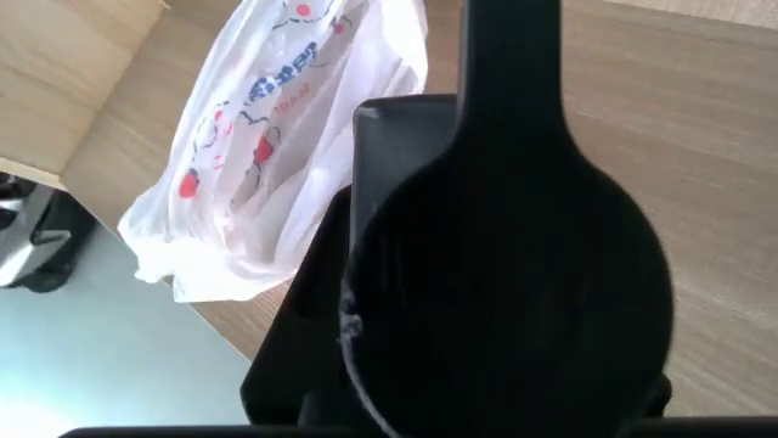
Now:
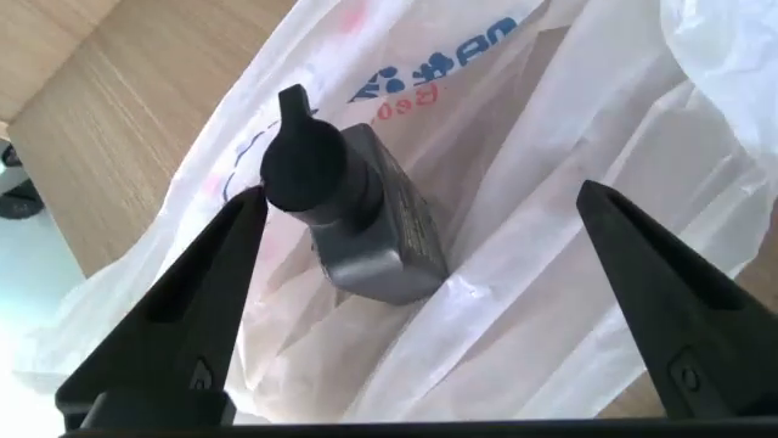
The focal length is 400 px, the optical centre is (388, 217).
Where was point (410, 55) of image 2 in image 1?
[271, 70]
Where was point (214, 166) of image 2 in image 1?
[188, 135]
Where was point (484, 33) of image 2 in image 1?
[303, 51]
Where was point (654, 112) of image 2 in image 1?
[397, 70]
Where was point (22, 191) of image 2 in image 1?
[50, 266]
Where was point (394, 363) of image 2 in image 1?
[296, 217]
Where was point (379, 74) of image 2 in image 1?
[259, 82]
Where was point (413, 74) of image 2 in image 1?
[275, 78]
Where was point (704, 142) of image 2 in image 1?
[406, 77]
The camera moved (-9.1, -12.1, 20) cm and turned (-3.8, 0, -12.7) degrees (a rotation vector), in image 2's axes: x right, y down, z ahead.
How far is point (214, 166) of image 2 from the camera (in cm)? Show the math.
Match in image 1: (188, 135)
Lens distortion: small
Without the rotation = (188, 135) rotated by (3.8, 0, 12.7) degrees = (210, 64)
Disparity in y = 64 − 166 = -102 px
Pixels from centre = 64 − 217 = -153 px
Depth = (focal length × move down − pixels from centre × move ahead) / disparity = (400 × (-12.1) − (-153) × 20) / (-102) = (-4840 − (-3060)) / (-102) = -1780 / (-102) = 17.5 cm
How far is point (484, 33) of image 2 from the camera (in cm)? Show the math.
Match in image 1: (303, 51)
Lens distortion: small
Without the rotation = (303, 51) rotated by (3.8, 0, 12.7) degrees = (343, 4)
Disparity in x = 343 − 484 = -141 px
Pixels from centre = 343 − 388 = -45 px
Depth = (focal length × move right − pixels from centre × move ahead) / disparity = (400 × (-9.1) − (-45) × 20) / (-141) = (-3640 − (-900)) / (-141) = -2740 / (-141) = 19.4 cm
